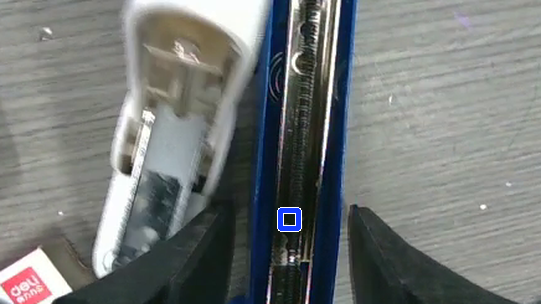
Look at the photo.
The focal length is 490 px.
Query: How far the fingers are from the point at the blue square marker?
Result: Around 19 mm to the point at the blue square marker.
